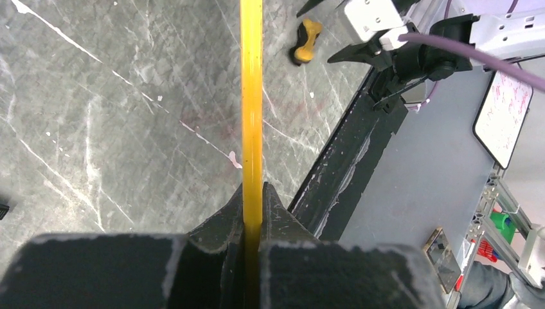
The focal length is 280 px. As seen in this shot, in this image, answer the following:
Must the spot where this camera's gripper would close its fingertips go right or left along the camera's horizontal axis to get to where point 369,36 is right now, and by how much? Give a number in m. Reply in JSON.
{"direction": "right", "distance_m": 0.102}

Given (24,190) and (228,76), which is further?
(228,76)

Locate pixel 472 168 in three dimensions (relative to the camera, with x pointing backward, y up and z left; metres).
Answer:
(-0.723, -0.033, -0.529)

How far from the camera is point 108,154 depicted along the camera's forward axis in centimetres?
33.8

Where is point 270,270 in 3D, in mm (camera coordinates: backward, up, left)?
(-32, -13, 0)

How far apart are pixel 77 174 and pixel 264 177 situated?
24.6 cm

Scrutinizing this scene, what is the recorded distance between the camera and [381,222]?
1.841 ft

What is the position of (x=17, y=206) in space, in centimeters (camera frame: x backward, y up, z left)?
(-29.9, -5.4, 27.7)

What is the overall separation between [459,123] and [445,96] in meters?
0.090

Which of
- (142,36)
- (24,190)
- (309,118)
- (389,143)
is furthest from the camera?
(389,143)

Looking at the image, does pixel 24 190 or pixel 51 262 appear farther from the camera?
pixel 24 190

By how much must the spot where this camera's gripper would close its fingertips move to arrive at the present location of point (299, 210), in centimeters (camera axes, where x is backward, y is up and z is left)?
(-32.0, -7.3, -5.2)

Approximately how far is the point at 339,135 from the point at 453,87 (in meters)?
0.381

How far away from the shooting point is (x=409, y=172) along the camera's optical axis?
600 millimetres

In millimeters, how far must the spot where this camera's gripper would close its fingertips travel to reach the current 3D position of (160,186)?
260

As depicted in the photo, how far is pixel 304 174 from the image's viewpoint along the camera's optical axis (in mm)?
473

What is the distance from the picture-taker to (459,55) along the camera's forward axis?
0.416 m

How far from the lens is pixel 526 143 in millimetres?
1079

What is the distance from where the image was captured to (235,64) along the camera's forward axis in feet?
1.347

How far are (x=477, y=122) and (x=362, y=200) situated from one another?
0.445m

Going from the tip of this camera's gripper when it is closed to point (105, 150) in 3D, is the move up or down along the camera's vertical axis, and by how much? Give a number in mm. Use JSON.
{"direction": "up", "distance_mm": 24}

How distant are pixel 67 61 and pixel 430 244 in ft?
2.448

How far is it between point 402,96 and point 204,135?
16.79 inches

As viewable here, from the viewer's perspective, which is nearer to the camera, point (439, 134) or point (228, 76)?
point (228, 76)

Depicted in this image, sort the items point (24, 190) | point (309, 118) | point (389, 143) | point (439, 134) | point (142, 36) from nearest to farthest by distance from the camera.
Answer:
point (24, 190) < point (142, 36) < point (309, 118) < point (389, 143) < point (439, 134)

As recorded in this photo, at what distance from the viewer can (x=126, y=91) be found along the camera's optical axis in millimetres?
345

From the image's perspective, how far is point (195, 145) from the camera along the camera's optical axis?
0.387 meters
